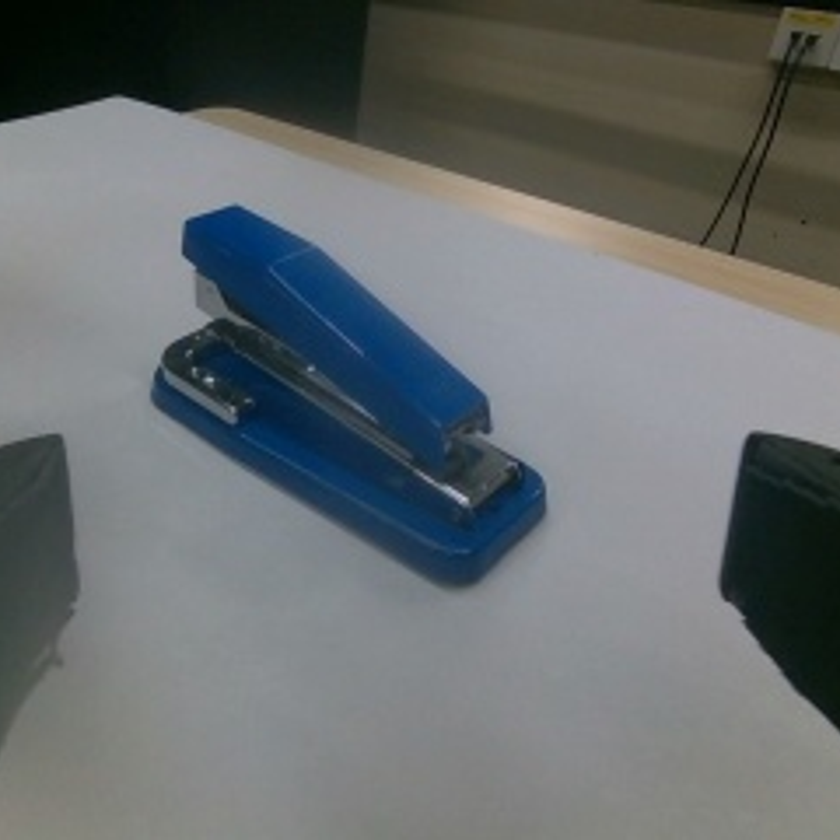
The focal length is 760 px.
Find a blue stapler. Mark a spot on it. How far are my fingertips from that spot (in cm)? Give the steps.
Where the fingertips would meet: at (391, 463), depth ~ 11.2 cm
Blue stapler: at (302, 383), depth ~ 23.0 cm
Forward = object depth - fingertip depth = 23.0 - 11.2 = 11.8 cm
Right of the fingertips ~ -1.7 cm
Down from the fingertips ~ -1.7 cm
Distance = sqrt(forward**2 + right**2 + down**2) = sqrt(11.8**2 + (-1.7)**2 + (-1.7)**2) = 12.0 cm
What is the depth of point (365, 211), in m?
0.404
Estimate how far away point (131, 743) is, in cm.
16.2
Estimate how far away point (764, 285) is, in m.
0.398
